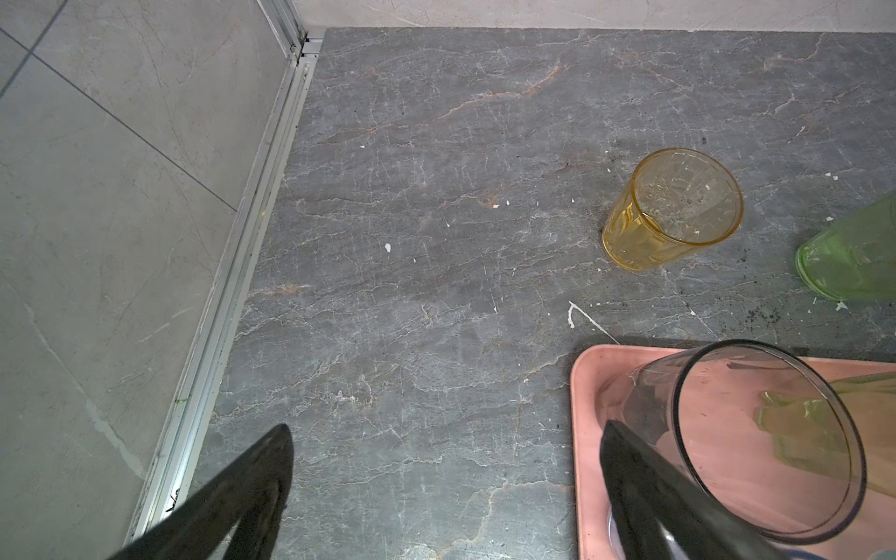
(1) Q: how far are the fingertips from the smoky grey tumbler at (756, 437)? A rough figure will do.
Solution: 232mm.
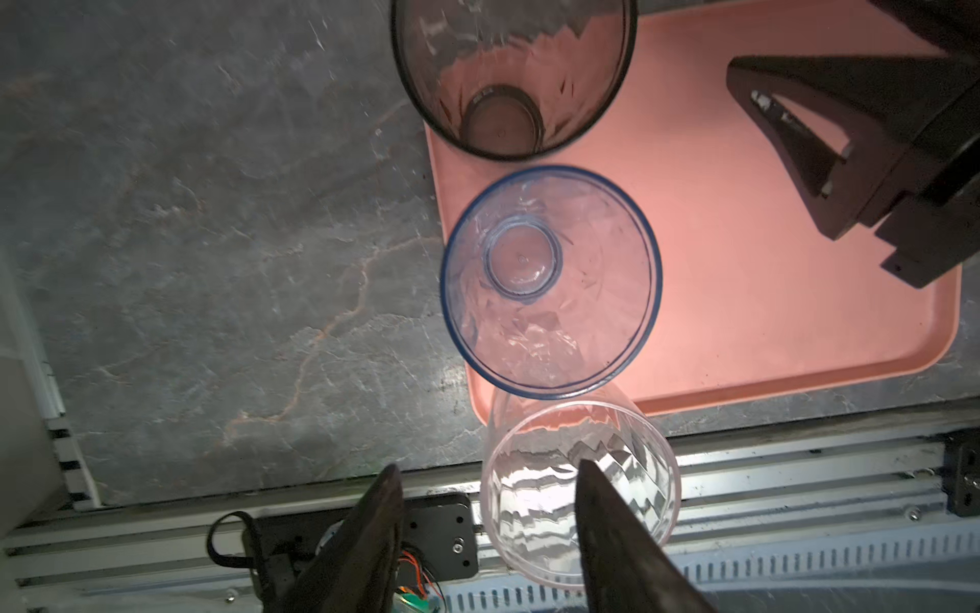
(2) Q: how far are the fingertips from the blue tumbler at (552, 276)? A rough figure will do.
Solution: 76mm.
